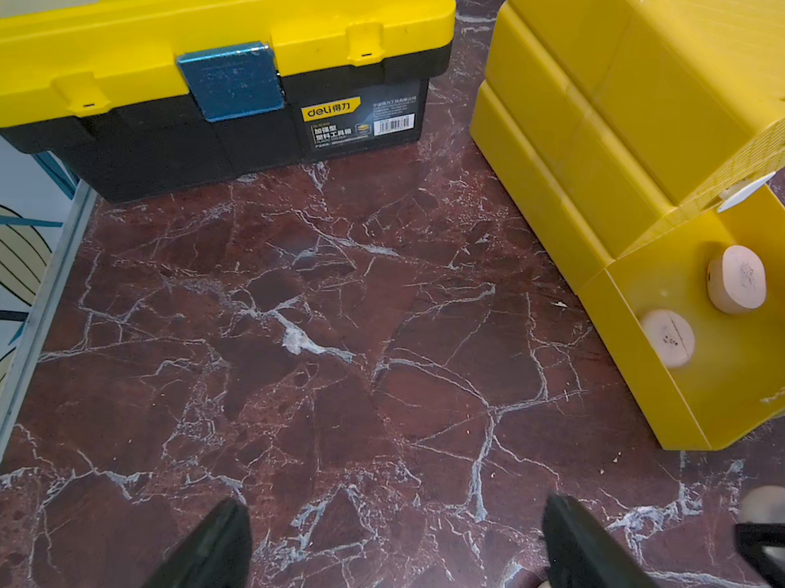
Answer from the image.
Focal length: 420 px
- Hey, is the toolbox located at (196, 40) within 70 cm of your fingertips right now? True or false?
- true
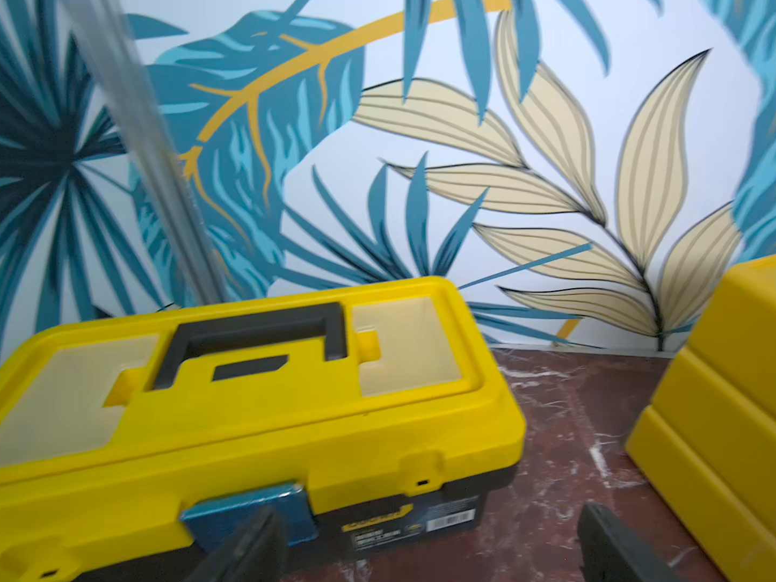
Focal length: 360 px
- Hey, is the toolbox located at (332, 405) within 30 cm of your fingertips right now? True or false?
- true
